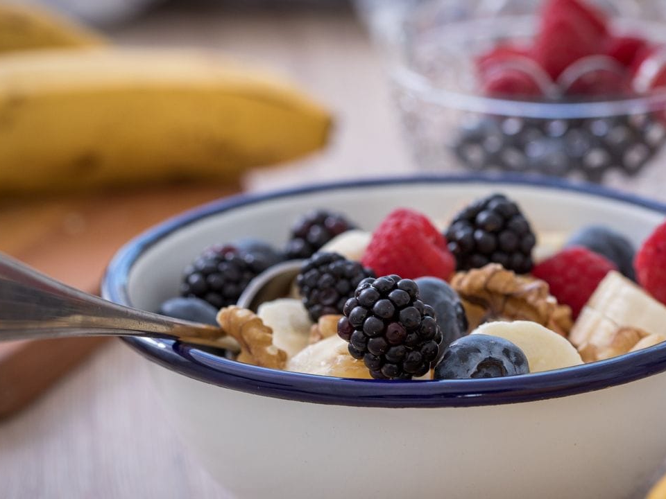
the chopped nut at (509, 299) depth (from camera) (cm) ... 32.4
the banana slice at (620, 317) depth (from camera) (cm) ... 31.8
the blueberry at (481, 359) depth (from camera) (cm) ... 28.4
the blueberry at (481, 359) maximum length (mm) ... 17
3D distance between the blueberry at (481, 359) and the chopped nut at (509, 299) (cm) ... 4.2
